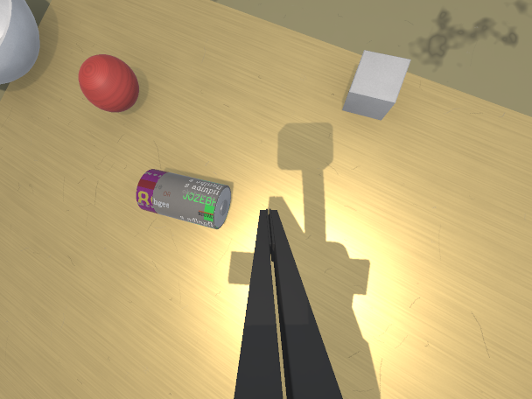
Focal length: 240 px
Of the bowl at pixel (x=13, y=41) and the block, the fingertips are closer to the block.
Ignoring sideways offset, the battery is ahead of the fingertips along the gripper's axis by 2.3 cm.
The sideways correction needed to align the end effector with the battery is 5.6 cm to the left.
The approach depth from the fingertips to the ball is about 8.9 cm.
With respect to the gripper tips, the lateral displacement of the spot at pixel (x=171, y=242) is 7.6 cm to the left.
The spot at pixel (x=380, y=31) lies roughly 16.5 cm from the fingertips.
